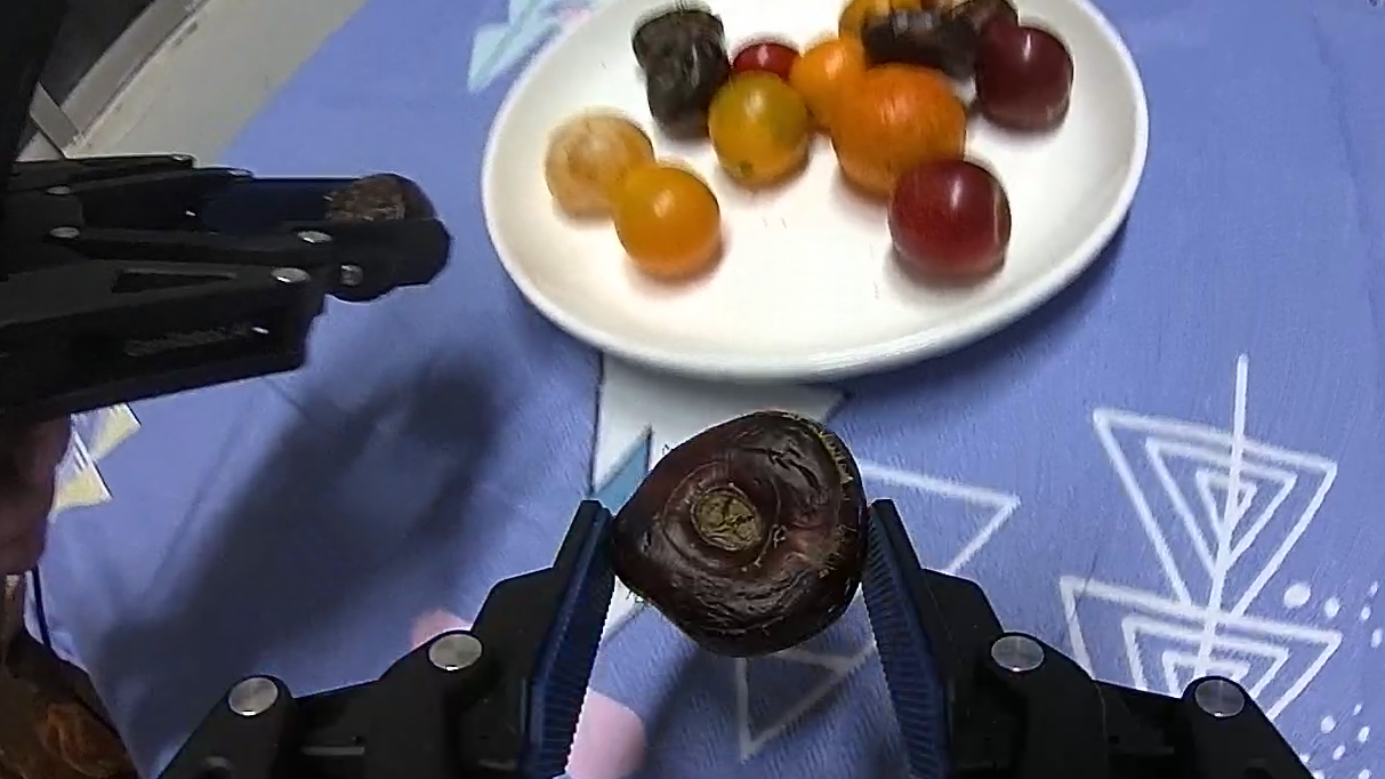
Operator: Up or down in the image: which way must the orange located at (903, 118) move to reach the white plate located at (807, 292)?
Robot: Down.
Operator: Should the orange located at (903, 118) be slid right or left to be centred horizontally, assuming the camera doesn't move?
Robot: Left.
Operator: The dark wrinkled fruit located at (745, 540) won't move. To reach it, does the orange located at (903, 118) go up or down in the image?
Robot: Down.
Operator: Which is it for the dark wrinkled fruit located at (745, 540) to reach the orange located at (903, 118): farther from the camera, or closer to it?
Robot: Farther.
Operator: Is the dark wrinkled fruit located at (745, 540) over 2 cm wide? Reply YES or NO.
Robot: YES.
